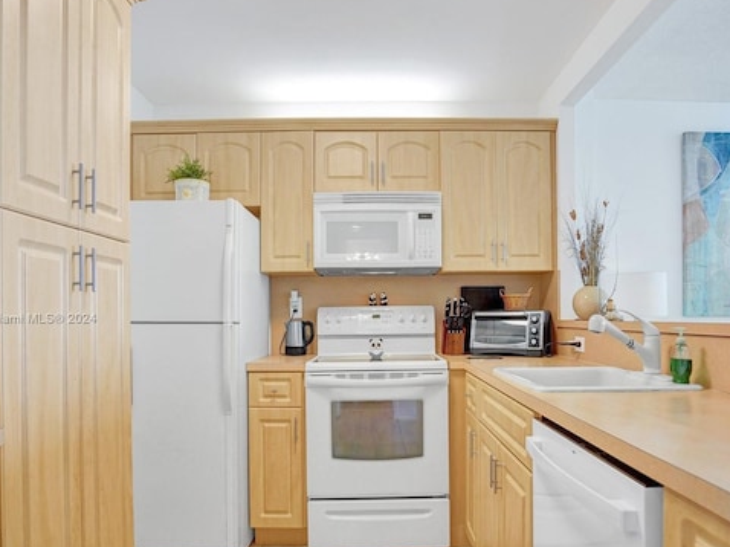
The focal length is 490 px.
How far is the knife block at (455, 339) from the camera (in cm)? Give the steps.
Edges: (444, 323), (444, 355)
Actual span ≈ 19.3 cm
Span in the image = 355 - 323 = 32 px
Depth = focal length * actual span / span in the image = 490 * 19.3 / 32 = 295.5 cm
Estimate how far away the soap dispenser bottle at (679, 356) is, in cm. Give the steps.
Edges: (681, 328), (678, 383)
Actual span ≈ 17.6 cm
Span in the image = sqrt((681 - 678)^2 + (383 - 328)^2) = 55 px
Depth = focal length * actual span / span in the image = 490 * 17.6 / 55 = 156.8 cm
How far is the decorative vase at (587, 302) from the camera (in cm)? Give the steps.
Edges: (571, 302), (606, 302)
Actual span ≈ 15.4 cm
Span in the image = 606 - 571 = 35 px
Depth = focal length * actual span / span in the image = 490 * 15.4 / 35 = 215.6 cm
